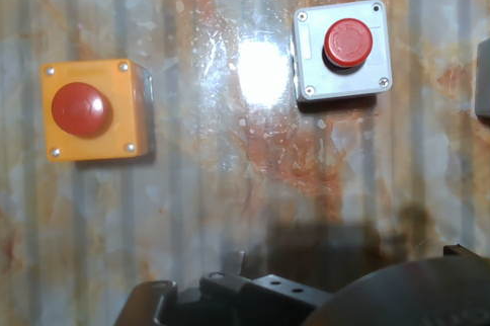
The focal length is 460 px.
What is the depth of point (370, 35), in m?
0.331
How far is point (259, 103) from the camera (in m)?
0.429
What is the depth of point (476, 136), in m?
0.429
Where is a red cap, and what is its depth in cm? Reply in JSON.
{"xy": [348, 37], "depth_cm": 33.1}
